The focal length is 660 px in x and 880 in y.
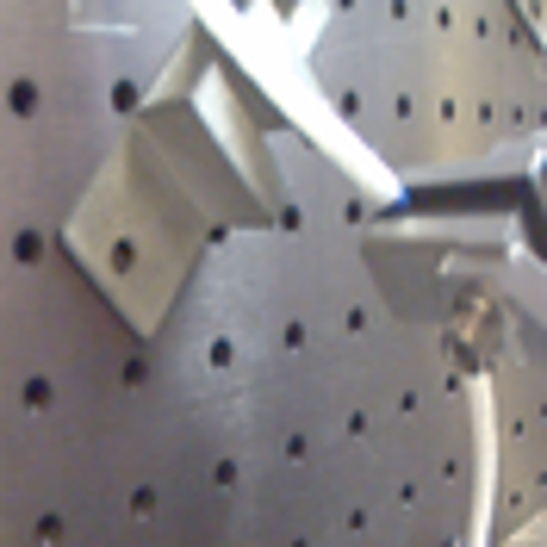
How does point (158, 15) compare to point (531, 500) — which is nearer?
point (158, 15)

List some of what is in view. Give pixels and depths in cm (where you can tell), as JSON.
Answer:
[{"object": "metal bracket fixture", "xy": [177, 164], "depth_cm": 15.0}, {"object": "cable", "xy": [239, 27]}]

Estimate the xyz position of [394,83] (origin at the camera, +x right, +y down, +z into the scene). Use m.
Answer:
(0.039, -0.046, 0.205)

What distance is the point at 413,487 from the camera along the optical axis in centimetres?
22.0

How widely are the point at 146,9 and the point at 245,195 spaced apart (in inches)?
1.71

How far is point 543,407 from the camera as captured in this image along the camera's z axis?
281 millimetres

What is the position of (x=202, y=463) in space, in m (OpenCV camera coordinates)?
(-0.018, 0.037, 0.166)

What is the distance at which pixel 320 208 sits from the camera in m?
0.187

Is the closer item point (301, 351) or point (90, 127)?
point (90, 127)

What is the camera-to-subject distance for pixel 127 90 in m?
0.155

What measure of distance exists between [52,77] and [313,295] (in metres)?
0.087

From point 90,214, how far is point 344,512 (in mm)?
109

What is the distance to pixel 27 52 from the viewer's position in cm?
13.2

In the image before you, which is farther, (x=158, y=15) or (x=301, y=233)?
(x=301, y=233)

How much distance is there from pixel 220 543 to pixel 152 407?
3.7cm

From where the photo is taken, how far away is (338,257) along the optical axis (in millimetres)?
192

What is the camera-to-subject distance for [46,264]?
0.138 meters

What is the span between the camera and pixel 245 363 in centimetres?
17.3
